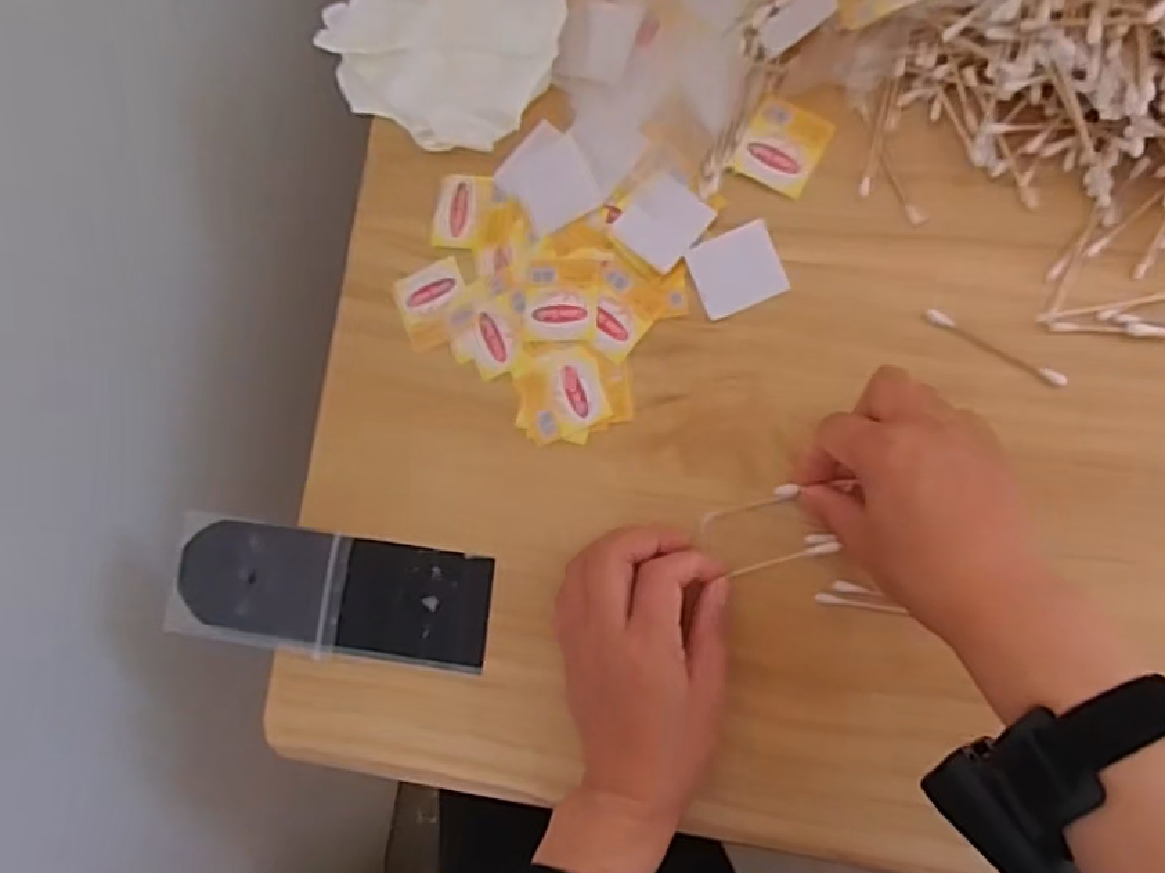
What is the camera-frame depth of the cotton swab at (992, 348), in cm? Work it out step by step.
Edge pixels: (923, 312), (1066, 386)
Real span parallel to the image plane ≈ 7.6 cm
Span in the image = √((1066 − 923)² + (386 − 312)²) = 161 px
Focal length ≈ 860 px
Depth = focal length × real span ÷ span in the image = 860 × 7.6 ÷ 161 = 40.6 cm
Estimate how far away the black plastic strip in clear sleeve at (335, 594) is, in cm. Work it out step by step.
Edge pixels: (176, 573), (491, 615)
Real span parallel to the image plane ≈ 16.5 cm
Span in the image = √((491 − 176)² + (615 − 573)²) = 318 px
Depth = focal length × real span ÷ span in the image = 860 × 16.5 ÷ 318 = 44.6 cm
